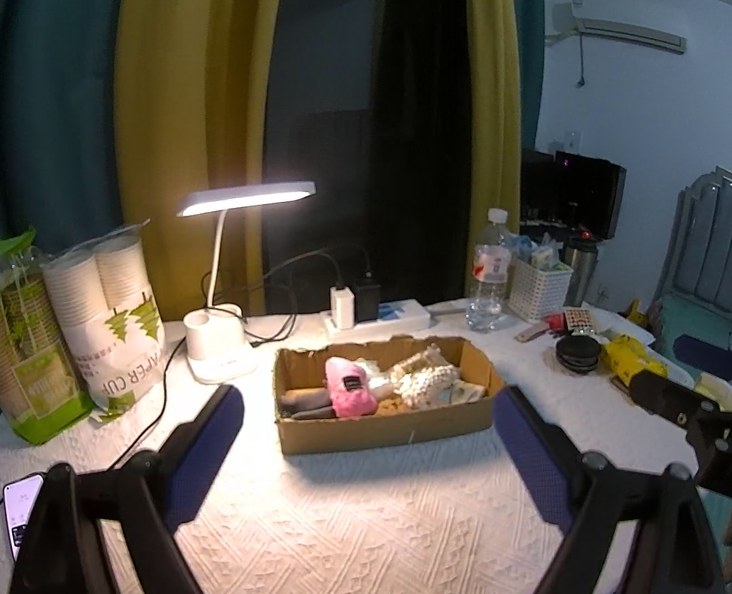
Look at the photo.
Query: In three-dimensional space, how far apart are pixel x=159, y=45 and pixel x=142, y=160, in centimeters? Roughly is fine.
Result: 20
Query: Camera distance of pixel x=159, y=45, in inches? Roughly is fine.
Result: 14
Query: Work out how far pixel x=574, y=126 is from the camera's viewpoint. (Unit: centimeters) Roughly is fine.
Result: 167
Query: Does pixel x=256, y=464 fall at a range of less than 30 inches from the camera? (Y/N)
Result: Y
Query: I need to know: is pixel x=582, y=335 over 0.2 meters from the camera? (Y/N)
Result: Y
